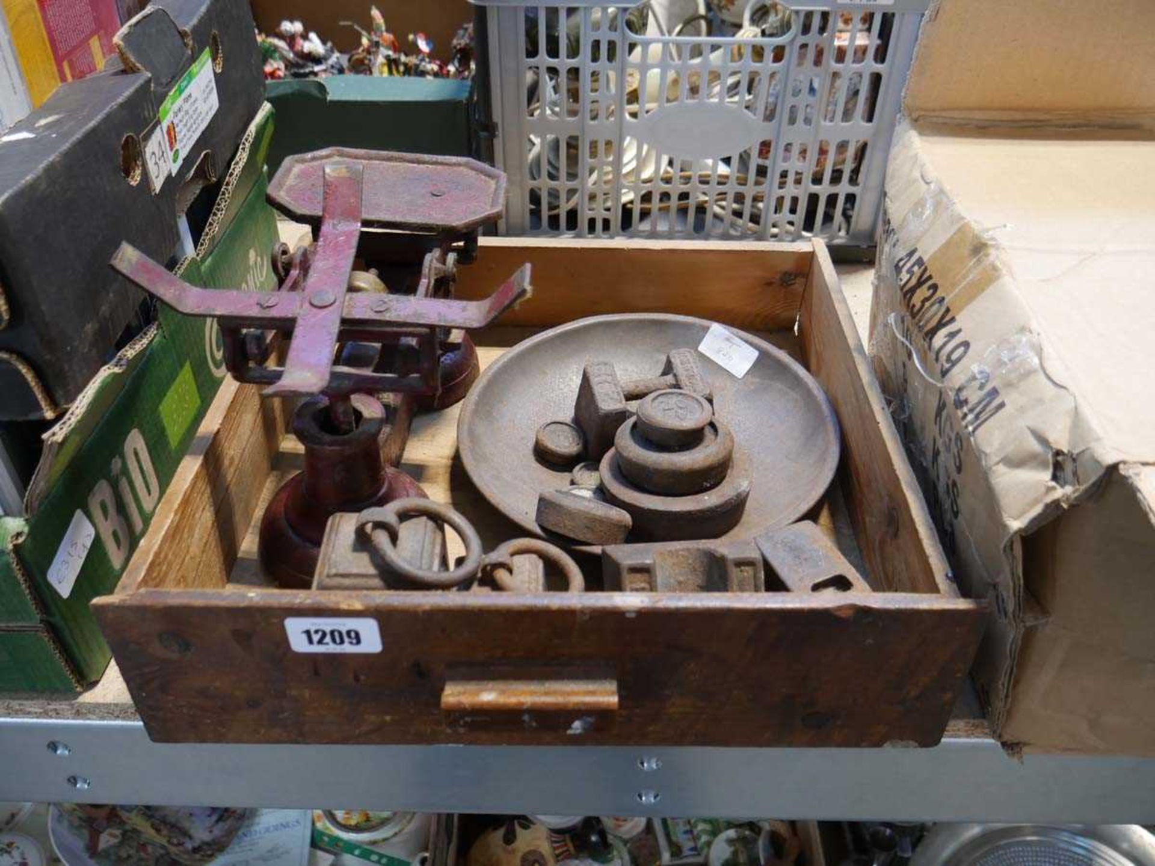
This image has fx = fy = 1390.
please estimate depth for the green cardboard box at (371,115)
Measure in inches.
I'd say 48.0 inches.

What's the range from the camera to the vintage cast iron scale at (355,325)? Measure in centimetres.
Roughly 70.5 centimetres from the viewpoint.

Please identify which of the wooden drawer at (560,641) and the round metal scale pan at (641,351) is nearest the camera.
That's the wooden drawer.

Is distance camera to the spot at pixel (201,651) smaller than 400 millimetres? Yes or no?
No.

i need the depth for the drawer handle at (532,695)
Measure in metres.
It's 0.646 metres away.

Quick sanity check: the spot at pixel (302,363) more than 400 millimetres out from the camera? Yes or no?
Yes.

